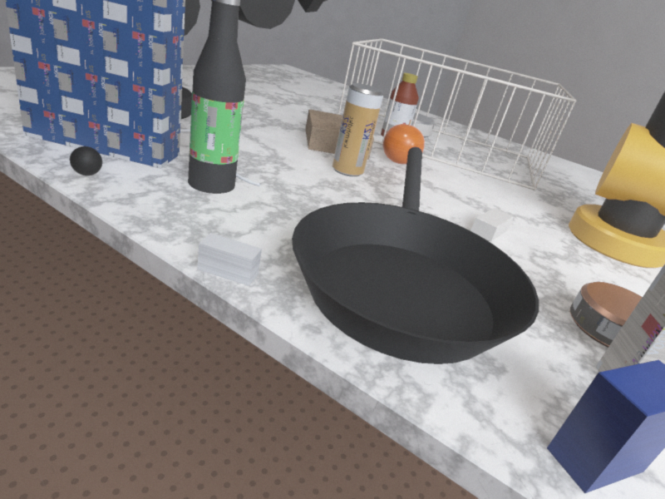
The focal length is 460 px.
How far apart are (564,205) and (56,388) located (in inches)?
55.98

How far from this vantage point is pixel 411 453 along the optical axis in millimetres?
1400

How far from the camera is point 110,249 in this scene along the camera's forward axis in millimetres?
1984

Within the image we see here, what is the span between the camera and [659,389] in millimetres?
289

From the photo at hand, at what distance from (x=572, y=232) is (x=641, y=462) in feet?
1.496

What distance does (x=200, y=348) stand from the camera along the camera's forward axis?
1.595 m

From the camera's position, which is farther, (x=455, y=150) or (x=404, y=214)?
(x=455, y=150)

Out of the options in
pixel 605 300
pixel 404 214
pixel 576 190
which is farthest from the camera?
pixel 576 190

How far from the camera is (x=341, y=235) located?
0.516m

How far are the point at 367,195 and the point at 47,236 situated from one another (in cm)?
182.5

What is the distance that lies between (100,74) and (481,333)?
1.743 ft

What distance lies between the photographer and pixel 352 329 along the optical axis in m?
0.377

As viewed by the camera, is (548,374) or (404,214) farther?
(404,214)

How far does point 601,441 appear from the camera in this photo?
29.2cm

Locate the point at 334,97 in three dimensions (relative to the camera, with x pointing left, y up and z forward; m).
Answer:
(-0.006, 0.402, 1.211)

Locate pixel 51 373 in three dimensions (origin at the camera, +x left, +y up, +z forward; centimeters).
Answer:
(85.1, -37.7, 138.4)

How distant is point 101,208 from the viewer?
49.1 centimetres

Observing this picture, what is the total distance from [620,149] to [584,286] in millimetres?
264

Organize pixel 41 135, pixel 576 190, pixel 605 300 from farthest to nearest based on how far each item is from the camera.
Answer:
pixel 576 190 > pixel 41 135 > pixel 605 300

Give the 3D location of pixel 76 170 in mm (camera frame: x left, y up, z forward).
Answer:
(299, 92, 533)

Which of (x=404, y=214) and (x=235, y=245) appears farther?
(x=404, y=214)

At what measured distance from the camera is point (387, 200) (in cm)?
67.3

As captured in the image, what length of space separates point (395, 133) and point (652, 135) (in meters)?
0.374
